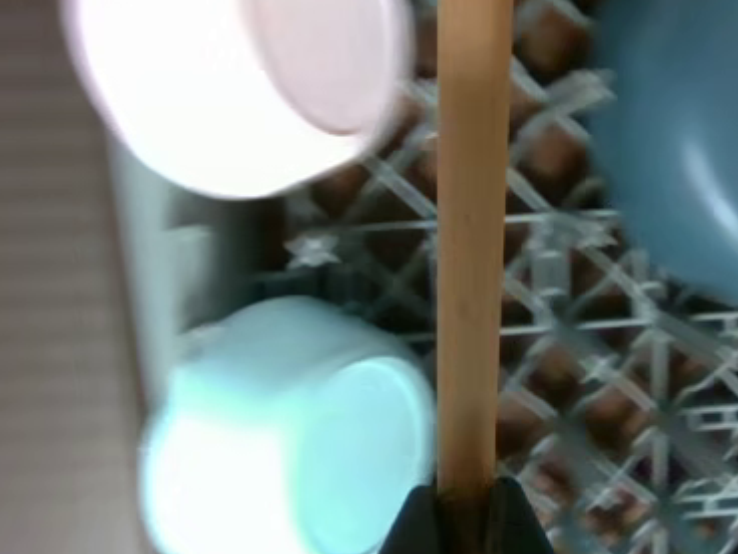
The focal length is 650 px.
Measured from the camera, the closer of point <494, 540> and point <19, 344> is point <494, 540>.
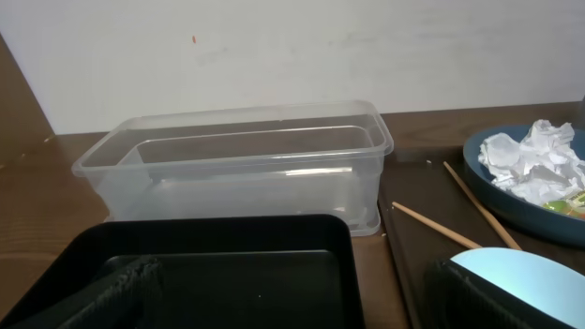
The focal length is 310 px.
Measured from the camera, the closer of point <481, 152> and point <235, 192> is point <235, 192>.
